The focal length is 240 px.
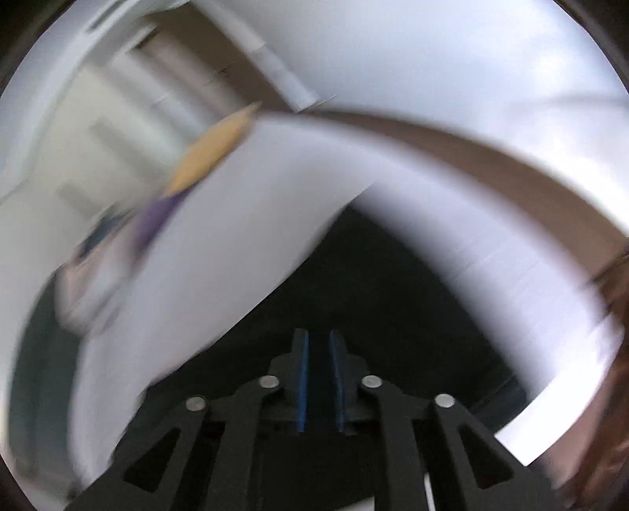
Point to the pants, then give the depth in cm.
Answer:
(374, 283), 17.6 cm

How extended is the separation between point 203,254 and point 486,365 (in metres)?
0.516

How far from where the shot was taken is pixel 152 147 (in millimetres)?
1990

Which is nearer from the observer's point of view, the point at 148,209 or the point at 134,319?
the point at 134,319

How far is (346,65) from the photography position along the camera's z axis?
1328 mm

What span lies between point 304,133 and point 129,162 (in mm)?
2684

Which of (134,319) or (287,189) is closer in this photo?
(287,189)

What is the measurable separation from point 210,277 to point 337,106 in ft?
7.963

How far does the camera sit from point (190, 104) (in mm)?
2324

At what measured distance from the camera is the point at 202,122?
8.313ft

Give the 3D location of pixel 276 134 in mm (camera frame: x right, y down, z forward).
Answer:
(-102, -375, 585)

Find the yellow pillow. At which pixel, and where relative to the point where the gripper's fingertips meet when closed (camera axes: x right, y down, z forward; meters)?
(212,149), offset (-0.449, -0.569, 0.771)

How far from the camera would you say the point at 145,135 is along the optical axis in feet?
6.160

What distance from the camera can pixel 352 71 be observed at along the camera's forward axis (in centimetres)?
134.9

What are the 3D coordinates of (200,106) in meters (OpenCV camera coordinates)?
(-1.518, -2.186, 2.400)

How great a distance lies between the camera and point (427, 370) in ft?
0.392

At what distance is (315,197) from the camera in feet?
0.985

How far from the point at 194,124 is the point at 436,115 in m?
2.905

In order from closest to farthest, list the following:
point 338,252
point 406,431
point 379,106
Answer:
point 406,431 → point 338,252 → point 379,106
